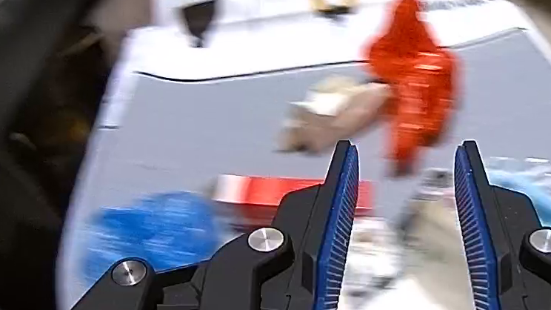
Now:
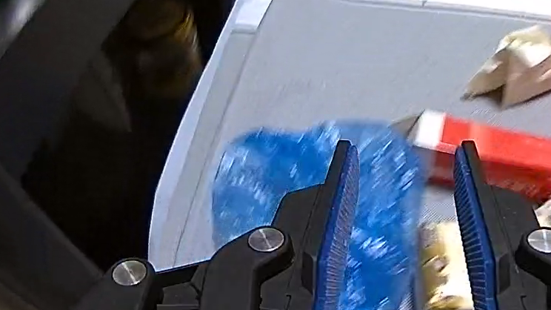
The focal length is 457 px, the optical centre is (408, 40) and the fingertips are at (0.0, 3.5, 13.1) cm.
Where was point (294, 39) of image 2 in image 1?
[145, 127]
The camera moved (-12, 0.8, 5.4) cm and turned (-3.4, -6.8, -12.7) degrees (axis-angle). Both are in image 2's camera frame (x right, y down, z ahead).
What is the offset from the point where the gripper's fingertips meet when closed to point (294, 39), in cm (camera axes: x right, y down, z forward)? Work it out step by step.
Match in image 1: (145, 127)
Lens distortion: too large to triangulate
Depth ≈ 33.7 cm
Right of the camera ≈ -8.6 cm
Down from the camera ≈ 0.0 cm
Offset = (right, down, depth) - fingertips = (-8.6, 0.0, 33.7) - (0.0, 3.5, 13.1) = (-8.6, -3.5, 20.6) cm
If I closed now, would that point be between the fingertips? no
